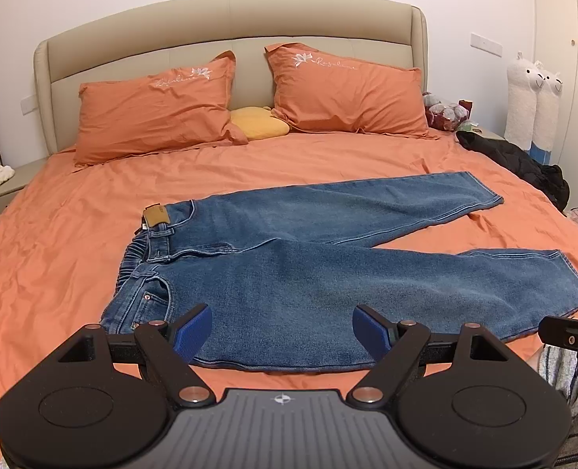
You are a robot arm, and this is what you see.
Question: Report the depth value at pixel <518, 161>. Measure in inches. Return JSON.
Answer: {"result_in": 40.3}

Question: which one is more distant pixel <347, 103> or pixel <360, 153>
Return JSON.
Answer: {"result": "pixel <347, 103>"}

Question: closest to cam between pixel <285, 118> and pixel <72, 319>? Return JSON.
Answer: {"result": "pixel <72, 319>"}

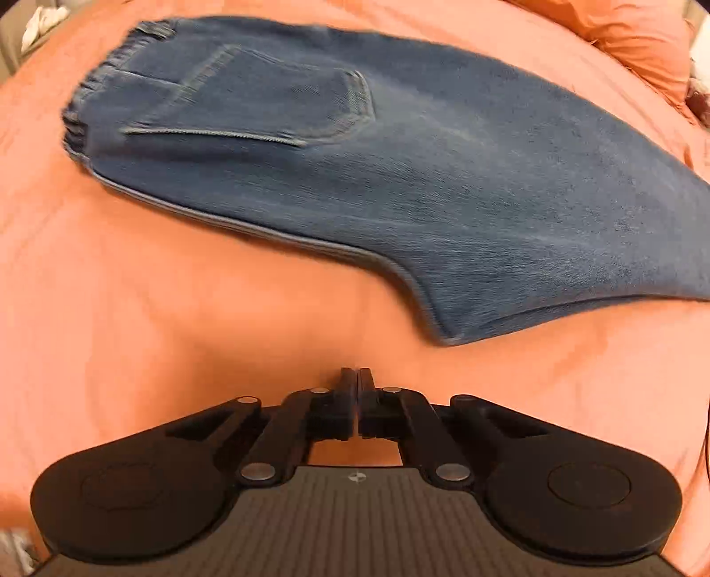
Question: Report the depth value at pixel <309, 326>. Measure in inches. Return JSON.
Answer: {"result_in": 6.4}

Question: which one is more distant pixel <286, 383> or pixel <392, 535>
Return JSON.
Answer: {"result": "pixel <286, 383>"}

Question: closest to cam between pixel <524, 449> and pixel <207, 393>? Return JSON.
Answer: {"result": "pixel <524, 449>"}

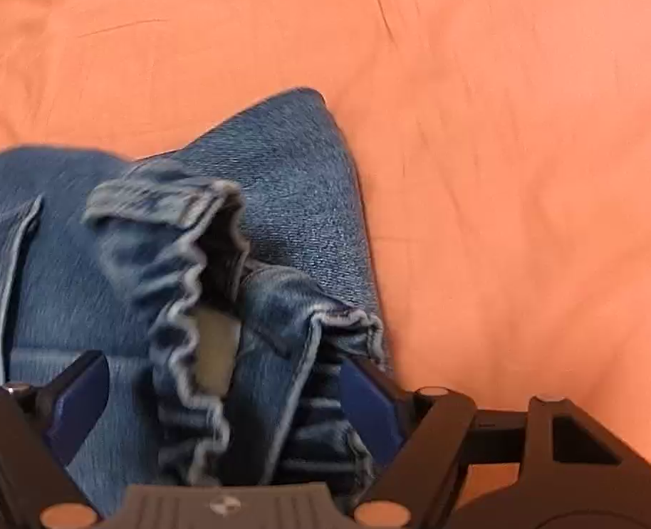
Question: Report the depth value at pixel <419, 32>. Measure in inches. Return JSON.
Answer: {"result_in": 10.4}

Question: closest to cam between pixel <547, 305> and pixel <309, 18>? Return JSON.
Answer: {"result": "pixel <547, 305>"}

